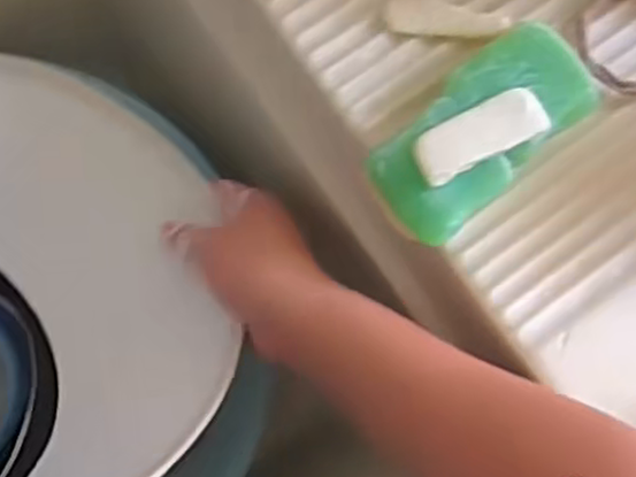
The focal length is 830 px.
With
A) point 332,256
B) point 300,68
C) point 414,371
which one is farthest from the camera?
point 332,256

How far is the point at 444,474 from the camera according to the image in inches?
13.67

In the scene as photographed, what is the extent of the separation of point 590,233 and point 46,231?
29.1 centimetres

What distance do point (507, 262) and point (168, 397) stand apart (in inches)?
8.38

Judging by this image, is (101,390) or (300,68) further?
(101,390)

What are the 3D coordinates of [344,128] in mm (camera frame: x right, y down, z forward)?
(12, -52, 396)

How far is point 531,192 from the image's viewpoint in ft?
1.28

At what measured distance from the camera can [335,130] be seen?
40.0 cm

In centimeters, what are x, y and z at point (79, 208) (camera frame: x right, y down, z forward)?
(-13.6, -1.7, 47.1)

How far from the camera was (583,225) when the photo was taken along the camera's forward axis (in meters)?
0.39

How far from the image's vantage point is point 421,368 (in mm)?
359

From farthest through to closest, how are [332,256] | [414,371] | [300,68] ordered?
[332,256]
[300,68]
[414,371]

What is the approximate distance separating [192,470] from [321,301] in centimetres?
15.6

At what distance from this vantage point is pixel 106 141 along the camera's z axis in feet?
1.53

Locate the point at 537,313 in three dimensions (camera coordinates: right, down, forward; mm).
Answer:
(99, 34, 378)

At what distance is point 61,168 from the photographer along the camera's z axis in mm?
465

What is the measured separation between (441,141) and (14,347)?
0.909ft

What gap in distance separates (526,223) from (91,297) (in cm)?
24.5

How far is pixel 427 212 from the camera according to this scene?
14.49 inches

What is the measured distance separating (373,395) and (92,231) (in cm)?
20.1

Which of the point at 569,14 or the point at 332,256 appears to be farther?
the point at 332,256

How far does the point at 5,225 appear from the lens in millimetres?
463

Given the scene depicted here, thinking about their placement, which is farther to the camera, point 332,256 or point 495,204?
point 332,256
